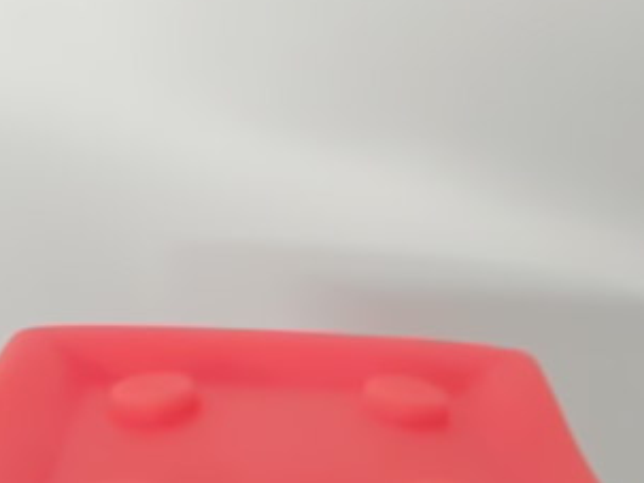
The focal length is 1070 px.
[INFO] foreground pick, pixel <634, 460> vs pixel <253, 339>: Pixel <253, 339>
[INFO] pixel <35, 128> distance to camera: 15.4 centimeters
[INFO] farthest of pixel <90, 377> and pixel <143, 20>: Pixel <143, 20>
